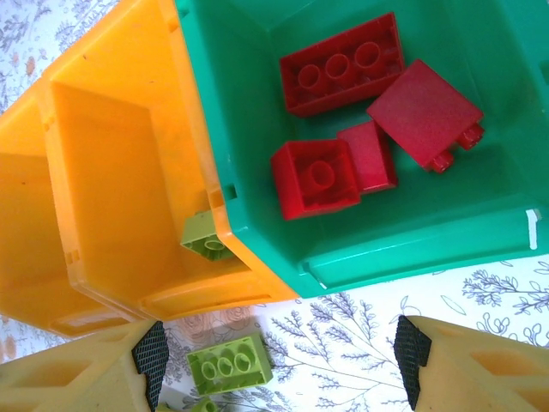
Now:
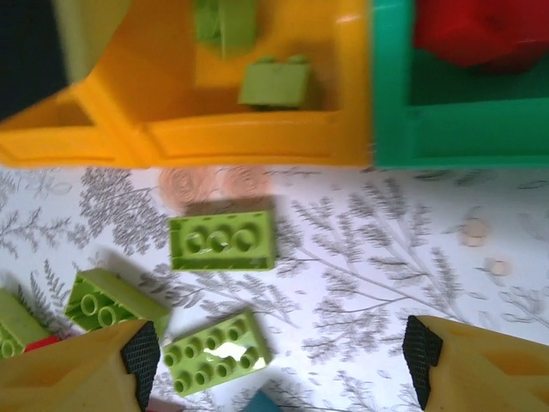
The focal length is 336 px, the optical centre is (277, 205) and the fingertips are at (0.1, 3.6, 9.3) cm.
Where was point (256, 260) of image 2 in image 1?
[255, 376]
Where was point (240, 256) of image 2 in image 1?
[243, 374]
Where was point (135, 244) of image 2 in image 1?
[172, 374]
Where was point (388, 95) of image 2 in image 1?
[275, 264]
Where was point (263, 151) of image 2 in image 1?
[227, 300]
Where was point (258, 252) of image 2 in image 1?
[255, 369]
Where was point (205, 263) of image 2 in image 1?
[221, 386]
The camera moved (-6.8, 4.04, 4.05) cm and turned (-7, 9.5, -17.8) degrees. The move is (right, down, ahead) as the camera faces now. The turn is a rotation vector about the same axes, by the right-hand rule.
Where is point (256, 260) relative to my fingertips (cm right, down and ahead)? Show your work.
Same point in image 1: (255, 376)
Lens distortion: small
Without the rotation = (255, 376) rotated by (7, -9.5, 17.8) degrees = (156, 310)
Disparity in x = 156 − 256 = -100 px
Pixels from centre = 156 − 277 = -121 px
Depth = (focal length × move right − pixels from centre × move ahead) ÷ disparity = (336 × (-6.8) − (-121) × 4.05) ÷ (-100) = (-2284.8 − (-490.05)) ÷ (-100) = -1794.75 ÷ (-100) = 17.9 cm
Right of the camera = (x − centre x) × depth ÷ focal length = (256 − 277) × 17.9 ÷ 336 = -1.1 cm
Down from the camera = (y − centre y) × depth ÷ focal length = (260 − 205) × 17.9 ÷ 336 = 2.9 cm
From the fingertips = (right, down, depth) − fingertips = (-1.1, 2.9, 17.9) − (0.1, 3.6, 9.3) = (-1.2, -0.7, 8.6) cm
Between the fingers? no
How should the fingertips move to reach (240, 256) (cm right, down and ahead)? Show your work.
Same point in image 1: (243, 374)
Lens distortion: small
Without the rotation = (243, 374) rotated by (7, -9.5, 17.8) degrees = (145, 305)
Disparity in x = 145 − 240 = -95 px
Pixels from centre = 145 − 277 = -132 px
Depth = (focal length × move right − pixels from centre × move ahead) ÷ disparity = (336 × (-6.8) − (-132) × 4.05) ÷ (-95) = (-2284.8 − (-534.6)) ÷ (-95) = -1750.2 ÷ (-95) = 18.4 cm
Right of the camera = (x − centre x) × depth ÷ focal length = (240 − 277) × 18.4 ÷ 336 = -2.0 cm
Down from the camera = (y − centre y) × depth ÷ focal length = (256 − 205) × 18.4 ÷ 336 = 2.8 cm
From the fingertips = (right, down, depth) − fingertips = (-2.0, 2.8, 18.4) − (0.1, 3.6, 9.3) = (-2.1, -0.8, 9.1) cm
Between the fingers? no
